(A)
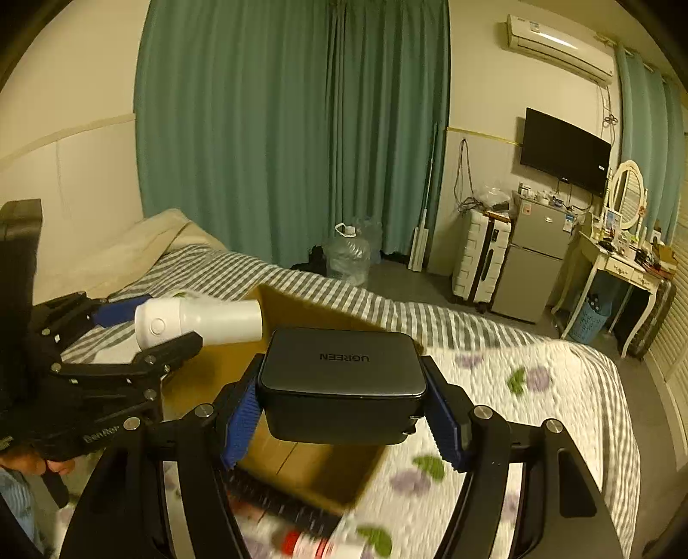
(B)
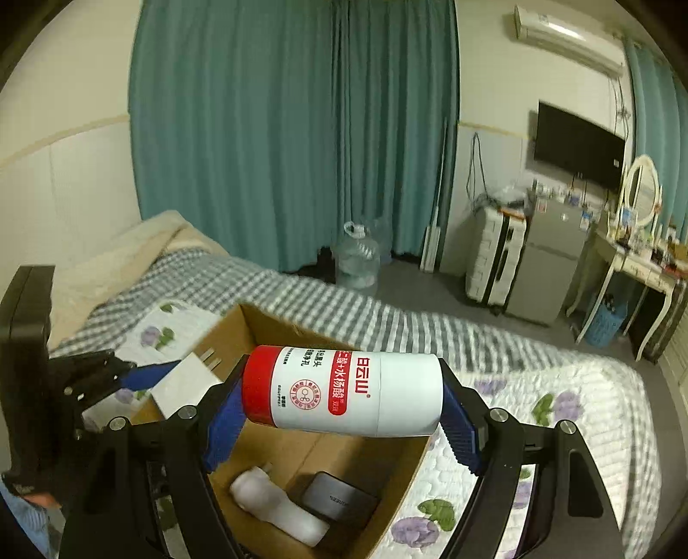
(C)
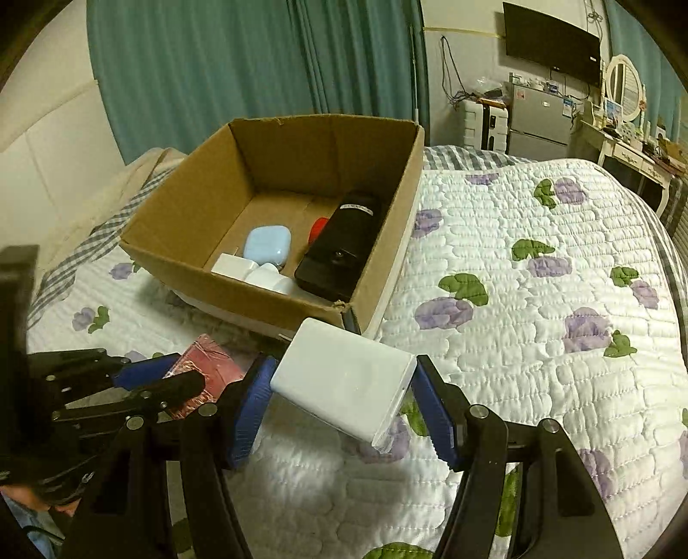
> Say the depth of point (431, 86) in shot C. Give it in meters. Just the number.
1.381
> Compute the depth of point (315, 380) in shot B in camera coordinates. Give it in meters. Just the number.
0.091
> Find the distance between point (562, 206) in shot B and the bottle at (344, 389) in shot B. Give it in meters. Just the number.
1.642
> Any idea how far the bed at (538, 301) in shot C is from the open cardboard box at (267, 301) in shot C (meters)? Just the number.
0.190
